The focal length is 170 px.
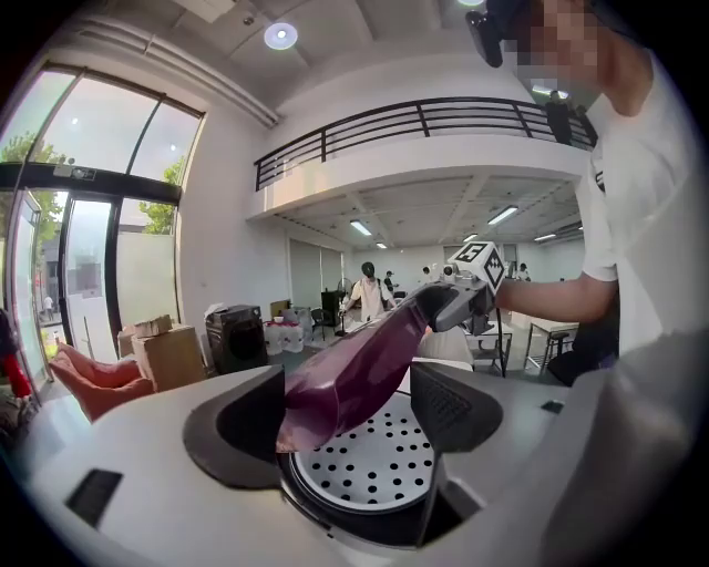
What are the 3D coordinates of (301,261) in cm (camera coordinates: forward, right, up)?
(454.7, -133.3, 61.0)

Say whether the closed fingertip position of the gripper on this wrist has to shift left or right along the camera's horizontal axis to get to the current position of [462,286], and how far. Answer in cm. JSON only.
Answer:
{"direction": "right", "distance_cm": 18.4}

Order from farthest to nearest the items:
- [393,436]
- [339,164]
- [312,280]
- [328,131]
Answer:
[312,280], [328,131], [339,164], [393,436]

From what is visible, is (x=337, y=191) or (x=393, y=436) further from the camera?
(x=337, y=191)

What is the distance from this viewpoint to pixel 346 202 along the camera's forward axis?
304.0 cm

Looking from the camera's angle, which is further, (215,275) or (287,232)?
(287,232)

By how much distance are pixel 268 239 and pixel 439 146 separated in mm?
3391

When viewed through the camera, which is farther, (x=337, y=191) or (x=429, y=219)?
(x=429, y=219)

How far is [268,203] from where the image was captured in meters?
2.480

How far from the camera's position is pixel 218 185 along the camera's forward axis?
217.5cm

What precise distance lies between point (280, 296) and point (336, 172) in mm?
2834

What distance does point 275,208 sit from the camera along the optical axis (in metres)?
2.498

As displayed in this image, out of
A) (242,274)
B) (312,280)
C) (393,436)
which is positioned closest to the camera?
(393,436)

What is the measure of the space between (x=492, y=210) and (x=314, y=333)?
17.414 ft

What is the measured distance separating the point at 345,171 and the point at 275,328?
259.7 cm

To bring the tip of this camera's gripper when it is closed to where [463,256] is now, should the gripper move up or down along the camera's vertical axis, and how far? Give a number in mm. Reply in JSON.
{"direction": "up", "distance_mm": 105}

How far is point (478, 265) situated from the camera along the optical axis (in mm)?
228

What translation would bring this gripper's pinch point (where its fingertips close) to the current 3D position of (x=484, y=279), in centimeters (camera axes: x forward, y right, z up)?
(11.7, 20.9, 6.0)

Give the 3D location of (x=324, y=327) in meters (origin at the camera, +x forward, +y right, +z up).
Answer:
(4.683, -0.736, -1.249)

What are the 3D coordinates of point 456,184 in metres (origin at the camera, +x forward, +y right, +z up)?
(2.226, 1.748, 1.626)

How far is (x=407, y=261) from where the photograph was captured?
5383 mm

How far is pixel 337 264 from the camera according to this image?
6001 millimetres

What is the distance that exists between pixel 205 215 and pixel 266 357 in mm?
2402

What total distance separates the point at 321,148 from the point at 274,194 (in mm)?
1065

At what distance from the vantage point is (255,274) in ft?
9.937

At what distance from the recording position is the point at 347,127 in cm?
209.1

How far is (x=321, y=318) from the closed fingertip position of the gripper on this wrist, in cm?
443.8
